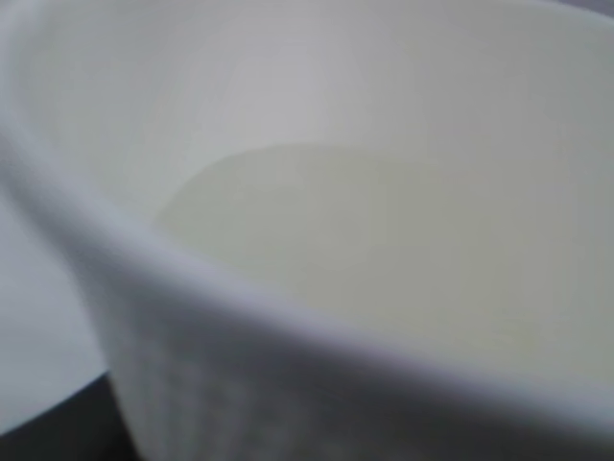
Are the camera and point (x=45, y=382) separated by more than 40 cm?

no

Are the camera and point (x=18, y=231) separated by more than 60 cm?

no

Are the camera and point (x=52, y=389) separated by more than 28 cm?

no

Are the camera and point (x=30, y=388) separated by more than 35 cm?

no

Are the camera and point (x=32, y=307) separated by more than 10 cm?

yes

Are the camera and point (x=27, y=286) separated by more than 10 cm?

yes

